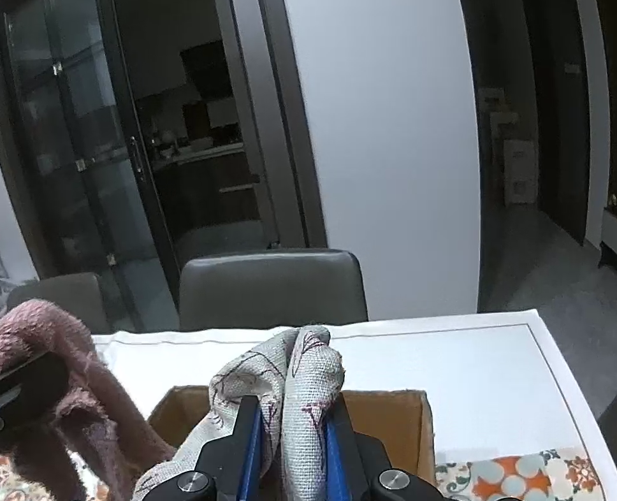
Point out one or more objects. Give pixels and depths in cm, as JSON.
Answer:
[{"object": "beige printed cloth", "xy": [297, 373], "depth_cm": 11.5}, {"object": "pink towel", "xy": [42, 331], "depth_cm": 12.9}, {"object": "cardboard box", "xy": [412, 410], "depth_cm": 28.5}]

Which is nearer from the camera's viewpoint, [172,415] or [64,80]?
[172,415]

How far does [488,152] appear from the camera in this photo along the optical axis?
3167 mm

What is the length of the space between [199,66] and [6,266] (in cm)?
236.6

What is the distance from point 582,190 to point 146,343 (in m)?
2.77

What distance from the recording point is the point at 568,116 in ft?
7.46

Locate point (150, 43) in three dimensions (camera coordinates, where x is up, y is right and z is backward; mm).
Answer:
(1996, -1430, -3108)

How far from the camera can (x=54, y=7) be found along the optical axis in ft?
4.21

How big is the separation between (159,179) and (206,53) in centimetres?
122.4

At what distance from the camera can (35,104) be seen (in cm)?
148.9

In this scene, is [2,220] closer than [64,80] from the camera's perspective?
No

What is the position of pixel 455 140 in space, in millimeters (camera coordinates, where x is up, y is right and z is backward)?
(387, 502, -1252)

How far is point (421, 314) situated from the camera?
1.53 meters

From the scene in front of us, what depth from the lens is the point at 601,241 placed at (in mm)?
1954

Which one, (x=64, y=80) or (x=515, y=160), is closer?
(x=64, y=80)

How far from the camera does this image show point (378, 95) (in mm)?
1232

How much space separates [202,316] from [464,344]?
18.74 inches

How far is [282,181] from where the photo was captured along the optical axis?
154.6 centimetres
